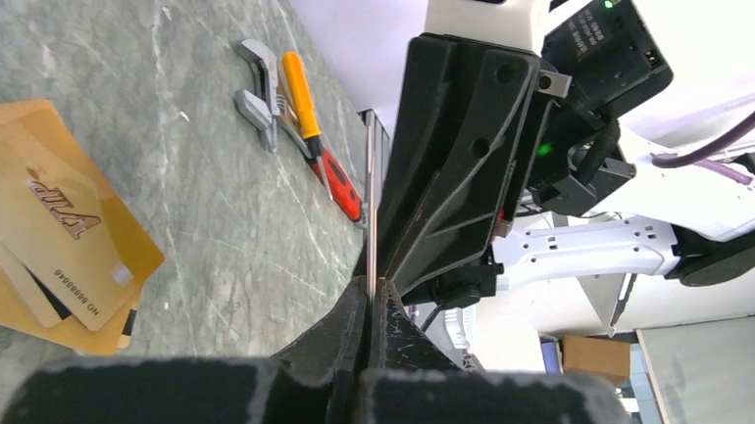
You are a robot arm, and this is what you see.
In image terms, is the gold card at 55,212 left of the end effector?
Yes.

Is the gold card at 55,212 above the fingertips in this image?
Yes.

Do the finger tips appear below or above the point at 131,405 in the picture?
Above.

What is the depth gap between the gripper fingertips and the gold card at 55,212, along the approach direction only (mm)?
About 36 mm.

